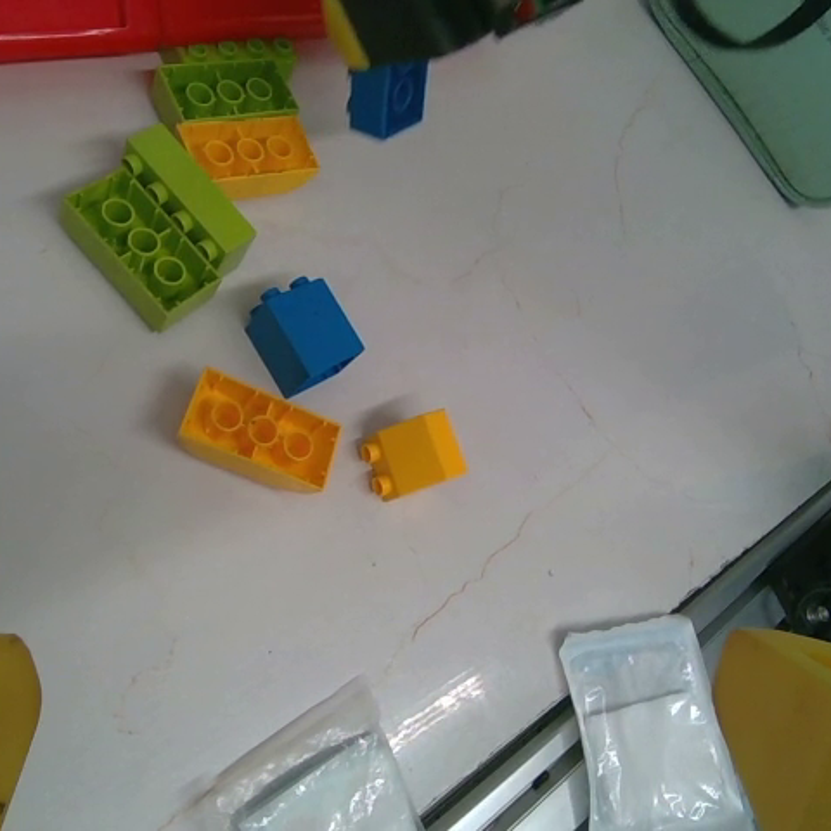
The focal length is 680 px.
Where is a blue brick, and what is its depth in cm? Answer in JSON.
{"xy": [302, 333], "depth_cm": 28.9}
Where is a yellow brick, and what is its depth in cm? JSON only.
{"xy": [241, 428], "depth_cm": 27.9}
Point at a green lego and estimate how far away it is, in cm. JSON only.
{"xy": [241, 87], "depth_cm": 34.0}
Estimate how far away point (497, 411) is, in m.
0.37
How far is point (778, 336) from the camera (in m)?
0.51
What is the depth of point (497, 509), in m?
0.35
